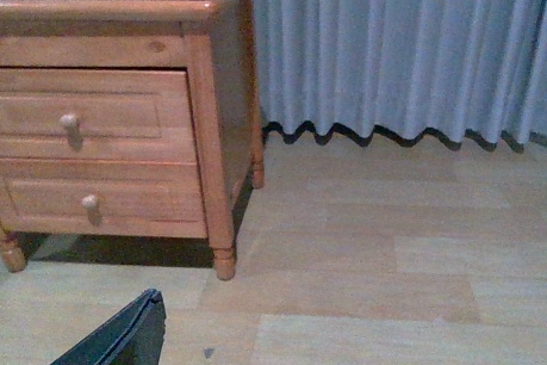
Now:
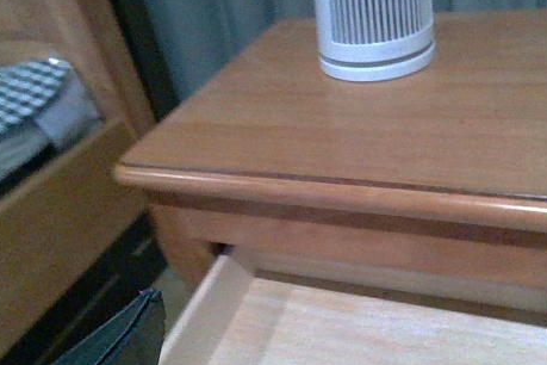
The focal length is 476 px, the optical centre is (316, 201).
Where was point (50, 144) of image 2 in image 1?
out of view
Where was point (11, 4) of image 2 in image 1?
out of view
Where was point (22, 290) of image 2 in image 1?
out of view
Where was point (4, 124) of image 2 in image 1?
out of view
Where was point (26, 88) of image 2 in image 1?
out of view
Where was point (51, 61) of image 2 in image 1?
out of view
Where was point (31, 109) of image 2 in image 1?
out of view
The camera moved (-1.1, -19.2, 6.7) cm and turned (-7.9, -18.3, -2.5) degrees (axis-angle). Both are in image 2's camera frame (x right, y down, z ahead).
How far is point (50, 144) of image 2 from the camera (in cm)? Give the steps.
Same point in image 1: out of view, so can't triangulate
Depth by eye ≈ 69.6 cm
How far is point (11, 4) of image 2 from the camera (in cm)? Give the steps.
Same point in image 1: out of view, so can't triangulate
Depth by eye ≈ 69.2 cm
